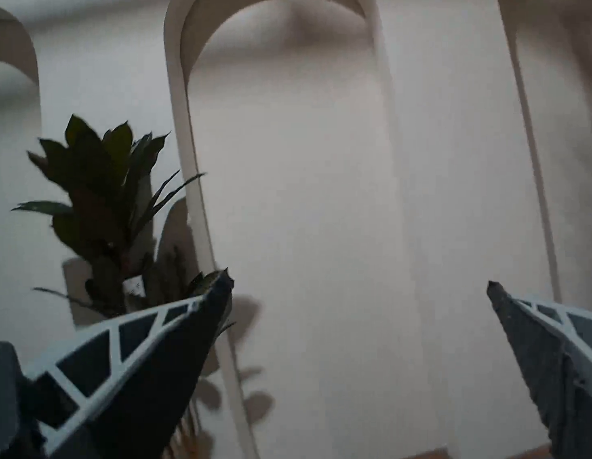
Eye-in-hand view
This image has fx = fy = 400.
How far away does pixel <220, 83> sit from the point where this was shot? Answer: 157cm
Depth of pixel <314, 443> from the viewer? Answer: 167cm
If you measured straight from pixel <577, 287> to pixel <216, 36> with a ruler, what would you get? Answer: 192cm
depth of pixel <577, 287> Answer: 158cm
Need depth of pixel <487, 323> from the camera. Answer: 141cm
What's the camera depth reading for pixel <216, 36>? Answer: 156cm
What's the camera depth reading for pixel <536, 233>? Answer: 138cm
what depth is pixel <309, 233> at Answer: 160cm
